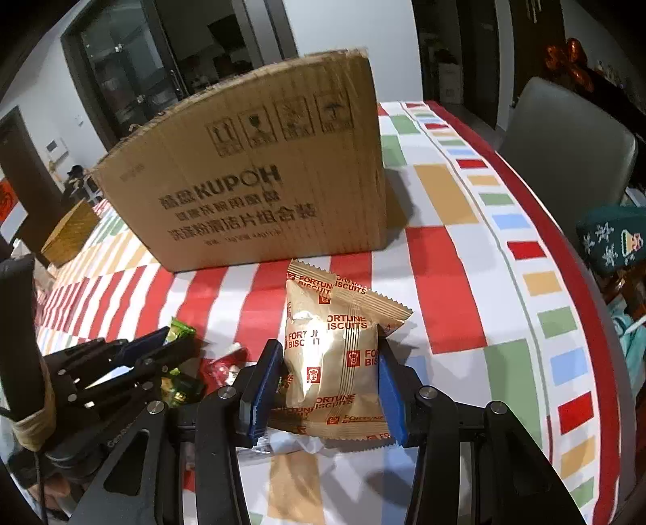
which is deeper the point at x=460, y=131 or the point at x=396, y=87 point at x=396, y=87
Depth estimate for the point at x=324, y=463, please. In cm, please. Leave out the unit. 11.7
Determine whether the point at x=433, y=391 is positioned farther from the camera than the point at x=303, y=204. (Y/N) N.
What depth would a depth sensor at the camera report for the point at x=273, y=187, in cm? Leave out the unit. 14.8
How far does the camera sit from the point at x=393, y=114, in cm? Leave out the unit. 39.8
